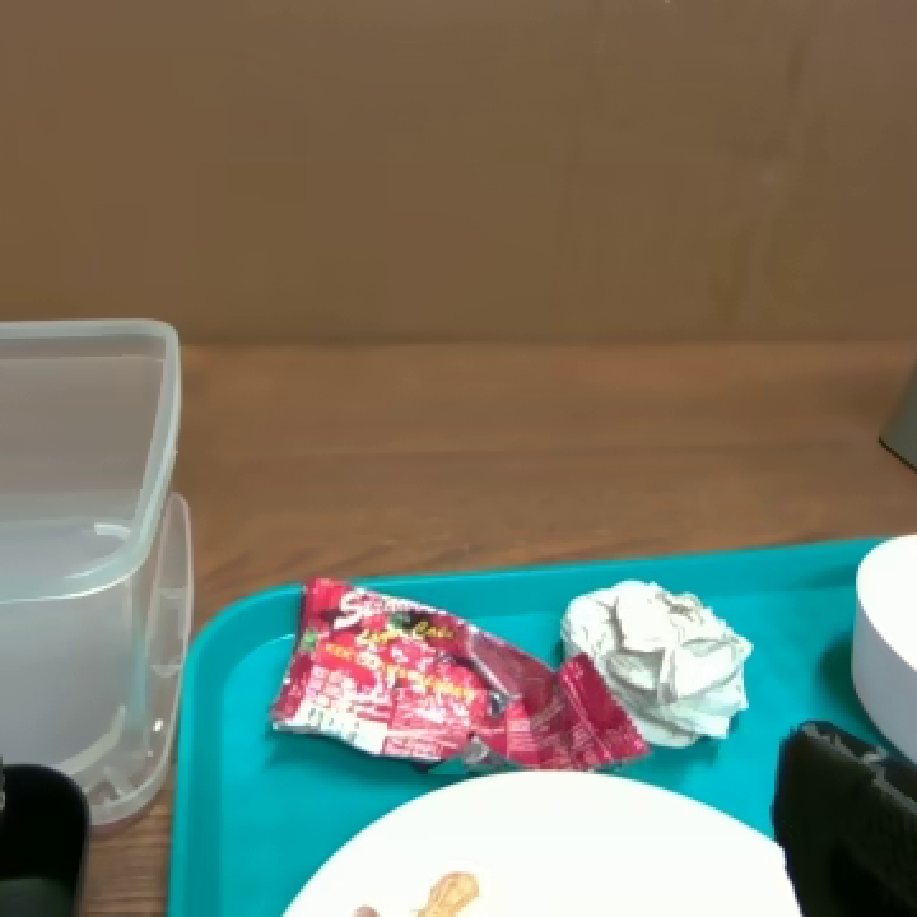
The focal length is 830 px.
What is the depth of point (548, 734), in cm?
28.8
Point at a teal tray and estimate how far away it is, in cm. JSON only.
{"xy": [281, 793], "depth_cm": 28.2}
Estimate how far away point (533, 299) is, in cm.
62.2
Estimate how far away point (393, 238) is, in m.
0.591
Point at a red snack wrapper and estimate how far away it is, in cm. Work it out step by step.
Pixel: (413, 686)
Opposite edges: (297, 652), (644, 744)
Span in pixels = sqrt((644 - 297)^2 + (744 - 652)^2) = 359 px
Physical span ≈ 12.5 cm
Distance = focal length * physical span / span in pixels = 830 * 12.5 / 359 = 28.9 cm
